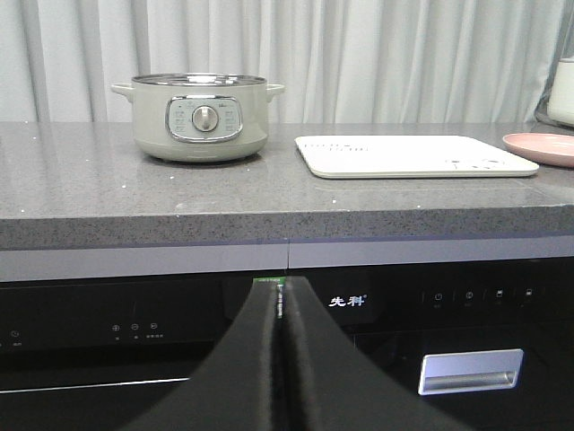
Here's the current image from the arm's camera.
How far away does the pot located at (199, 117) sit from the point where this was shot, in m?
Looks like 0.69 m.
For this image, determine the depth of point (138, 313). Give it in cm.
It's about 59 cm away.
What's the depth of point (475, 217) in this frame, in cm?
59 cm from the camera.
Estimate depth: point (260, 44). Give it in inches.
43 in.
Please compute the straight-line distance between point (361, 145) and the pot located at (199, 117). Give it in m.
Approximately 0.35 m.
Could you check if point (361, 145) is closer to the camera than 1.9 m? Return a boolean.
true
